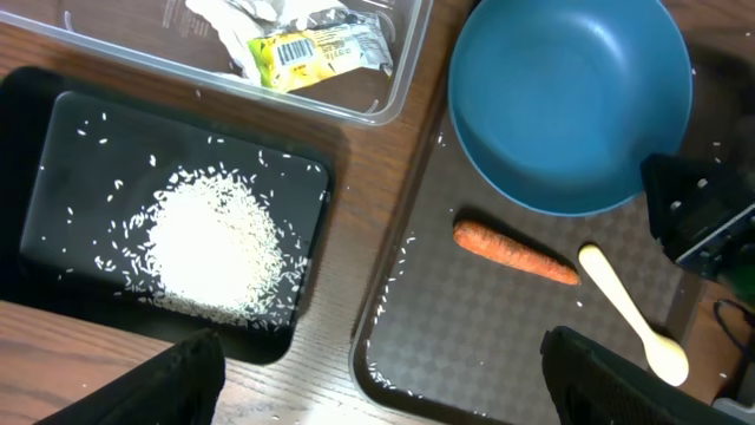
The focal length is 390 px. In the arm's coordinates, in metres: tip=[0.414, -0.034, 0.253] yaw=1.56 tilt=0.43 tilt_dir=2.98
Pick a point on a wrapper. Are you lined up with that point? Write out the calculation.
Wrapper: at (314, 53)
Spot straight below the gripper: (359, 238)
Offset right in the picture ≈ -0.037 m
Offset up in the picture ≈ 0.147 m
Picture right, in the arm's axes = (cos(yaw), sin(yaw)) = (cos(1.56), sin(1.56)) = (0.011, 1.000)
Picture up, in the arm's axes = (-sin(yaw), cos(yaw)) = (-1.000, 0.011)
Move = offset right × picture right + offset up × picture up = -0.037 × (0.011, 1.000) + 0.147 × (-1.000, 0.011) = (-0.147, -0.035) m
Target = tip + move = (0.414, -0.034) + (-0.147, -0.035) = (0.267, -0.069) m
Distance to move = √((-0.147)² + (-0.035)²) = 0.151 m
Lined up (within 0.02 m)? 0.151 ≥ 0.02, so no
